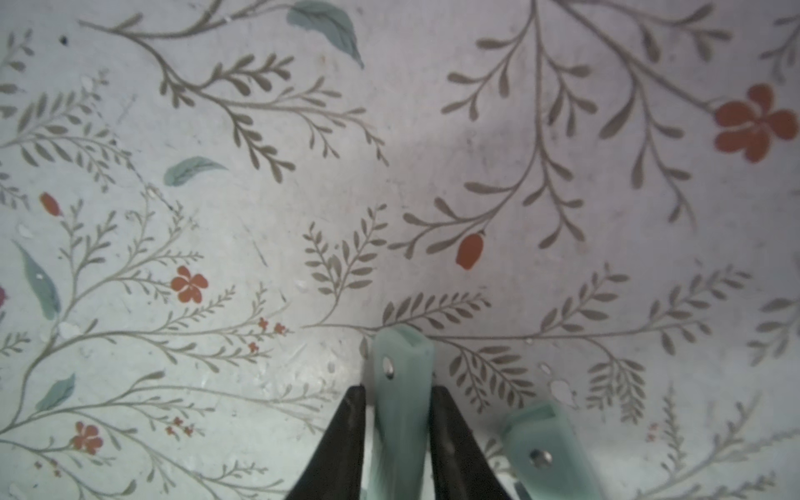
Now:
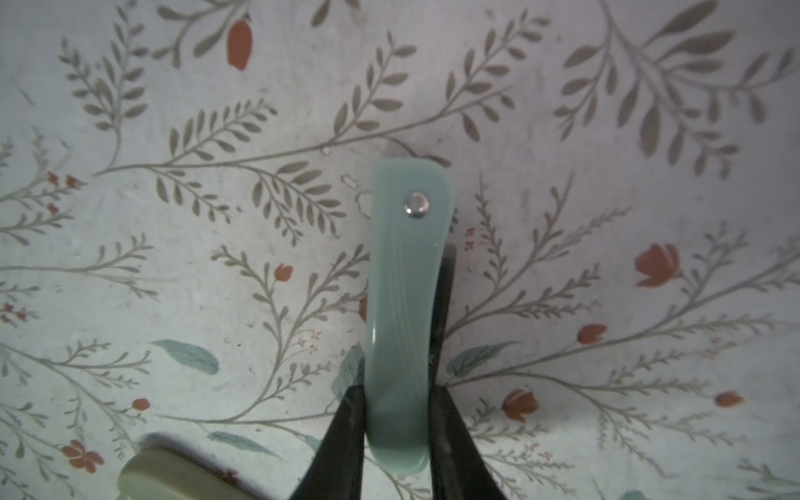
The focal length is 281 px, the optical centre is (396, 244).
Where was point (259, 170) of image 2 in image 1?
[462, 347]
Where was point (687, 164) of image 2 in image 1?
out of view
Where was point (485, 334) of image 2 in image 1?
out of view
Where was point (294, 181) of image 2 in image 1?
[493, 361]
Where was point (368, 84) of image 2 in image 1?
[580, 297]
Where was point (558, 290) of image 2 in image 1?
[732, 490]
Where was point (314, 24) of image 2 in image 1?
[541, 246]
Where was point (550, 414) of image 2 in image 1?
out of view
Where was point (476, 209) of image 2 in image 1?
[662, 409]
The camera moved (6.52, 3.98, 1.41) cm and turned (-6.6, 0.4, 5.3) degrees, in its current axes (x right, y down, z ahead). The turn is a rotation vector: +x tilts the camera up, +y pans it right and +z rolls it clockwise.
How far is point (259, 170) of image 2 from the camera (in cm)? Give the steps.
In image 1: (462, 347)
Lens distortion: small
Corrected for the turn = (462, 347) rotated by (6.6, -0.4, -5.3) degrees = (465, 305)
Shift in x = 465 - 259 = 206 px
Pixels from centre = 465 - 396 = 69 px
Depth = (focal length * move right - pixels from centre * move ahead) / shift = (281 * 6.52 - 69 * 1.41) / 206 = (1832.12 - 97.29) / 206 = 1734.83 / 206 = 8.4 cm
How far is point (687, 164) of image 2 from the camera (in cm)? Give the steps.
In image 1: out of view, so can't triangulate
Estimated depth ≈ 7.2 cm
